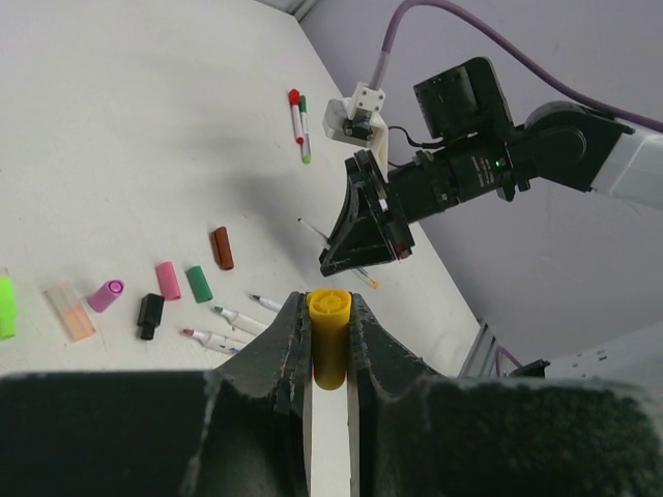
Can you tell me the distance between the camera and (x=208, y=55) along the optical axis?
513mm

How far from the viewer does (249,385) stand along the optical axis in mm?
68

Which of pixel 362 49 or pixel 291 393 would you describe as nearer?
pixel 291 393

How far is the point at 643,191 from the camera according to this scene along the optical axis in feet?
1.101

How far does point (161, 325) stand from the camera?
30.5 cm

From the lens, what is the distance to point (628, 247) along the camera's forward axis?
2.133ft

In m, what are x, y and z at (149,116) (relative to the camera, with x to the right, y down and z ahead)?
(-0.177, -0.132, 0.392)

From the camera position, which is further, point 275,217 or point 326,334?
point 275,217

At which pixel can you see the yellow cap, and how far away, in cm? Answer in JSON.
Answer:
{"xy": [329, 347], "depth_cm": 11.6}

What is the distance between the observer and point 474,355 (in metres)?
0.690

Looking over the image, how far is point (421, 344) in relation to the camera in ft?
1.889

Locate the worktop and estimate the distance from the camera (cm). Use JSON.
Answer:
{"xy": [124, 124], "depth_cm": 36.5}

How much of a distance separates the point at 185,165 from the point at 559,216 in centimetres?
60.9

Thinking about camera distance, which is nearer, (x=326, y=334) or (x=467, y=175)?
(x=326, y=334)

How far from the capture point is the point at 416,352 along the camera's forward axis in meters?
0.559

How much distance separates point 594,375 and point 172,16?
0.631 meters

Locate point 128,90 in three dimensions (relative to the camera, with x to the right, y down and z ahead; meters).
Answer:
(-0.195, -0.156, 0.387)

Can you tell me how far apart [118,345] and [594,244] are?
28.04 inches

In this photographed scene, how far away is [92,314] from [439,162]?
0.305 meters
